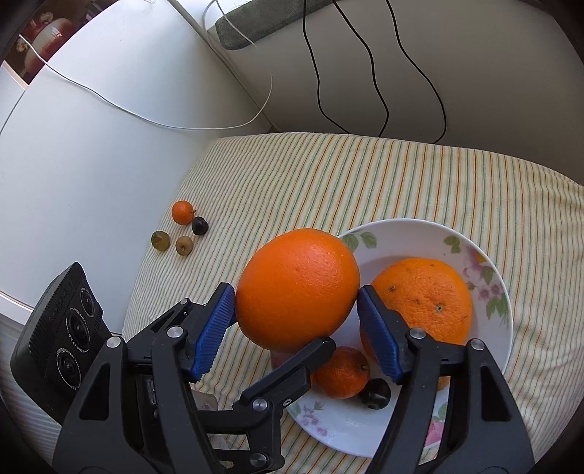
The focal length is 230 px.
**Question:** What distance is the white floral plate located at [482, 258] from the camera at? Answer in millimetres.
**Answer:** 113 millimetres.

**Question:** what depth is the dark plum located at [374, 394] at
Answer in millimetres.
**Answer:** 116 millimetres.

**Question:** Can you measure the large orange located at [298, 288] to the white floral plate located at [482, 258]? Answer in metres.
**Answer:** 0.129 metres.

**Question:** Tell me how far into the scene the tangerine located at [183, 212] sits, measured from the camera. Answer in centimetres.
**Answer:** 30.9 centimetres.

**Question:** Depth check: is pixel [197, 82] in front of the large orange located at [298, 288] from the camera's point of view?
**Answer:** No.

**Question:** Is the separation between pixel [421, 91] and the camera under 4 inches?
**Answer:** No.

